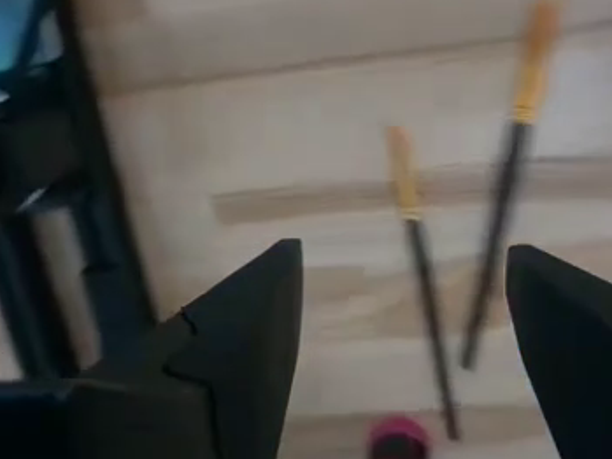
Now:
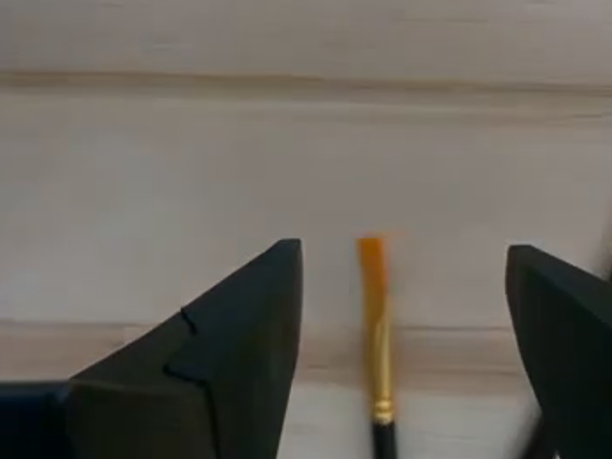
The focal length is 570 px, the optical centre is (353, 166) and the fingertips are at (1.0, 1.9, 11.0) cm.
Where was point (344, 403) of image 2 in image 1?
[387, 216]
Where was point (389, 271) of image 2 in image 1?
[407, 141]
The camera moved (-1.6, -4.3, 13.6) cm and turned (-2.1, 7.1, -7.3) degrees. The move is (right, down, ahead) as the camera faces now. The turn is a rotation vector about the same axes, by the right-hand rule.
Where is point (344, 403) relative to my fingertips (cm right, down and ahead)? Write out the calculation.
Match in image 1: (387, 216)
Lens distortion: small
Without the rotation = (387, 216) rotated by (2.1, -7.1, 7.3) degrees = (311, 194)
Disparity in y = 194 − 403 = -209 px
Pixels from centre = 194 − 166 = 28 px
Depth = (focal length × move down − pixels from centre × move ahead) / disparity = (570 × (-4.3) − 28 × 13.6) / (-209) = (-2451 − 380.8) / (-209) = -2831.8 / (-209) = 13.5 cm
Right of the camera = (x − centre x) × depth / focal length = (344 − 353) × 13.5 / 570 = -0.2 cm
Down from the camera = (y − centre y) × depth / focal length = (403 − 166) × 13.5 / 570 = 5.6 cm
From the fingertips = (right, down, depth) − fingertips = (-0.2, 5.6, 13.5) − (1.0, 1.9, 11.0) = (-1.2, 3.7, 2.5) cm
Is that point where the fingertips would close? no
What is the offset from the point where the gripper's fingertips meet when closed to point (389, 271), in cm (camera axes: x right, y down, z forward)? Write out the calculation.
Match in image 1: (407, 141)
Lens distortion: small
Without the rotation = (407, 141) rotated by (2.1, -7.1, 7.3) degrees = (340, 123)
Disparity in y = 123 − 271 = -148 px
Pixels from centre = 123 − 166 = -43 px
Depth = (focal length × move down − pixels from centre × move ahead) / disparity = (570 × (-4.3) − (-43) × 13.6) / (-148) = (-2451 − (-584.8)) / (-148) = -1866.2 / (-148) = 12.6 cm
Right of the camera = (x − centre x) × depth / focal length = (389 − 353) × 12.6 / 570 = 0.8 cm
Down from the camera = (y − centre y) × depth / focal length = (271 − 166) × 12.6 / 570 = 2.3 cm
From the fingertips = (right, down, depth) − fingertips = (0.8, 2.3, 12.6) − (1.0, 1.9, 11.0) = (-0.2, 0.4, 1.6) cm
Is that point where the fingertips would close? maybe
